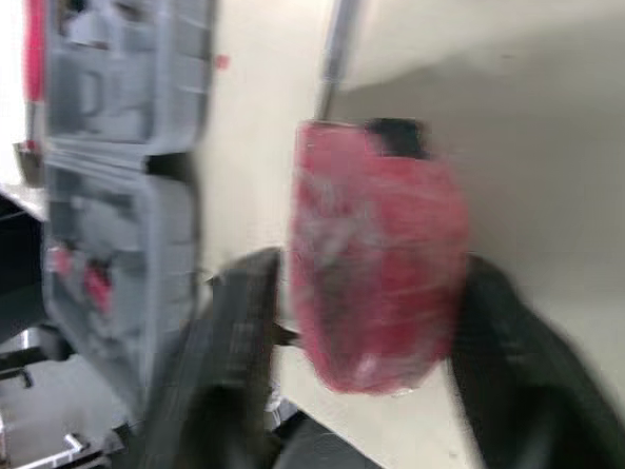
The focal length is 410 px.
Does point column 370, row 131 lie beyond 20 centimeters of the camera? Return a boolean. false
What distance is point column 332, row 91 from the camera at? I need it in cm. 13.1 centimeters or so.
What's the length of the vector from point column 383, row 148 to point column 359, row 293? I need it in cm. 3.1 centimeters or so.
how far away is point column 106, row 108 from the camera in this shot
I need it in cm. Roughly 24.1 centimeters from the viewpoint.
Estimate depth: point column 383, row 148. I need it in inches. Around 3.4 inches.
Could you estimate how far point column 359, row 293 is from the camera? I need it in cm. It's roughly 7.6 centimeters from the lens.
